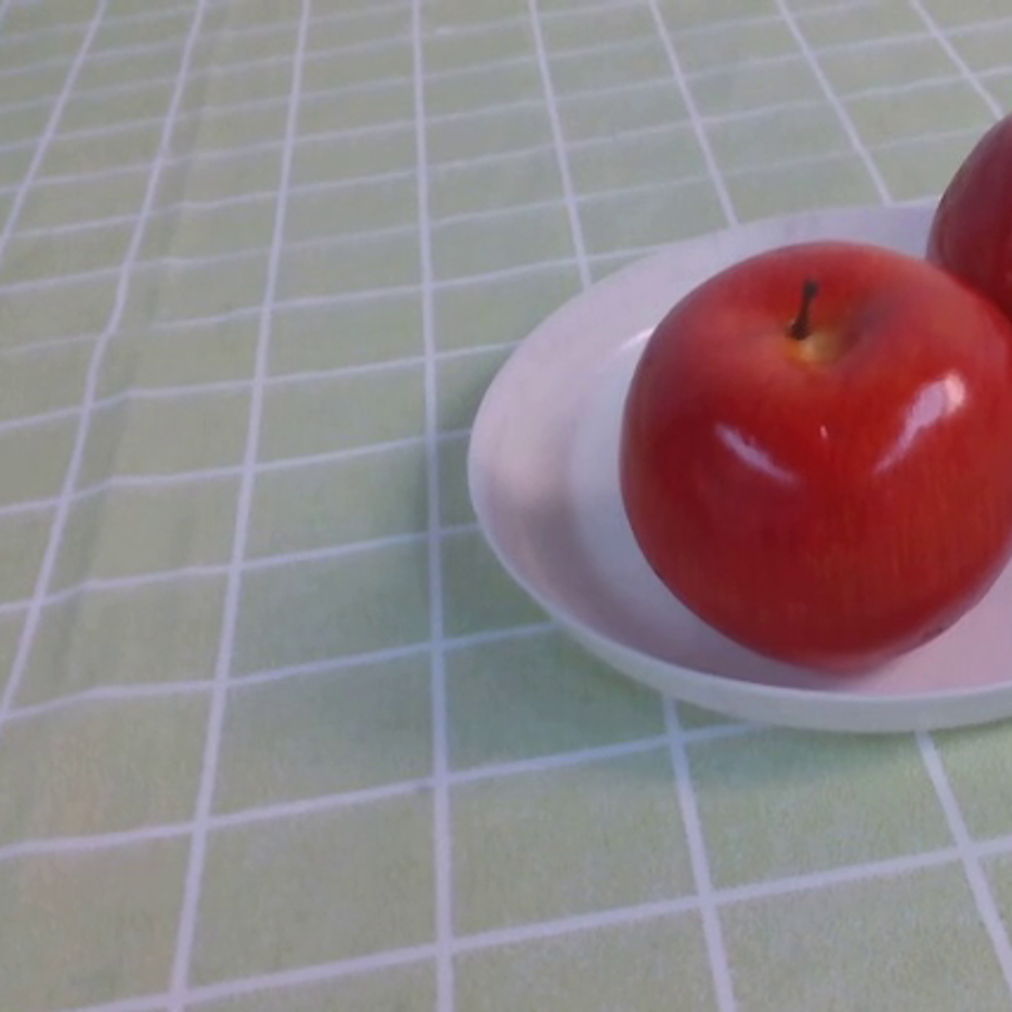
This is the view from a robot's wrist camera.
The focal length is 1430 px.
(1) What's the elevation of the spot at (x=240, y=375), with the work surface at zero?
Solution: Measured up from the work surface, the spot at (x=240, y=375) is at 0.00 m.
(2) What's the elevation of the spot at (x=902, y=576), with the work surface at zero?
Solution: Relative to the work surface, the height of the spot at (x=902, y=576) is 0.04 m.
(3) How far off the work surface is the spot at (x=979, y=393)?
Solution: The spot at (x=979, y=393) is 0.07 m above the work surface.
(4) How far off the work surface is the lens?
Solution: The lens's height over the work surface is 0.22 m.
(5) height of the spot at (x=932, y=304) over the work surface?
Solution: Measured up from the work surface, the spot at (x=932, y=304) is at 0.07 m.
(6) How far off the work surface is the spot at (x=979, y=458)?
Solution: The spot at (x=979, y=458) is 0.06 m above the work surface.
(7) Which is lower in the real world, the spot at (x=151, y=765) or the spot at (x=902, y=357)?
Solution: Of the spot at (x=151, y=765) and the spot at (x=902, y=357), the spot at (x=151, y=765) is lower.
